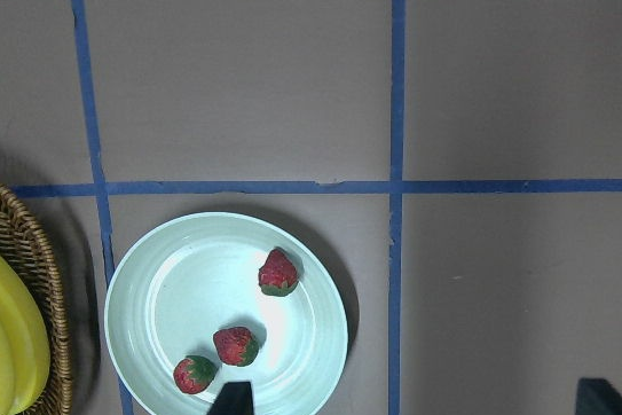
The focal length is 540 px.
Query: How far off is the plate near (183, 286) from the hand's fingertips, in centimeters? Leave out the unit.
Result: 32.4
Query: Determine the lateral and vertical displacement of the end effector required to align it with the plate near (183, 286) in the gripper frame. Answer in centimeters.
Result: left by 17.3, then down by 3.6
